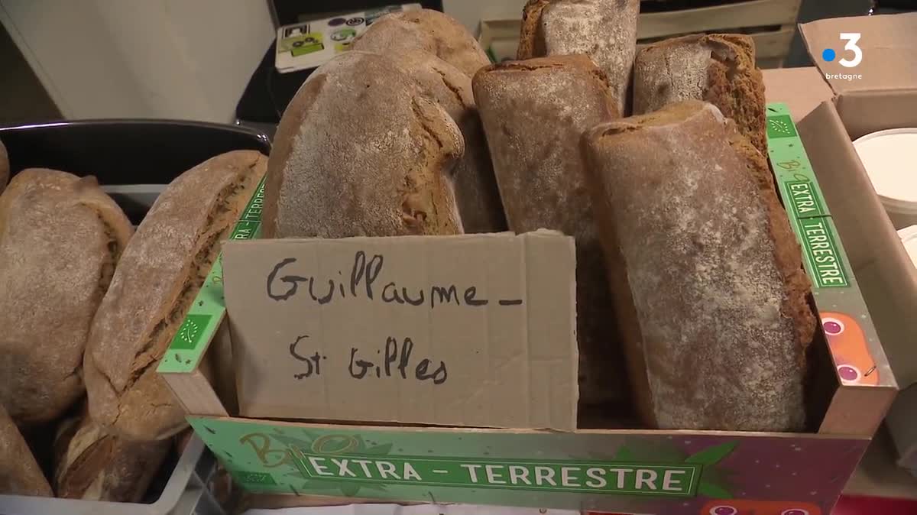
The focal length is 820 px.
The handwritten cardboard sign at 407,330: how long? 7.2 inches or so.
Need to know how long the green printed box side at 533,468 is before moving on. It comes to about 14.1 inches.
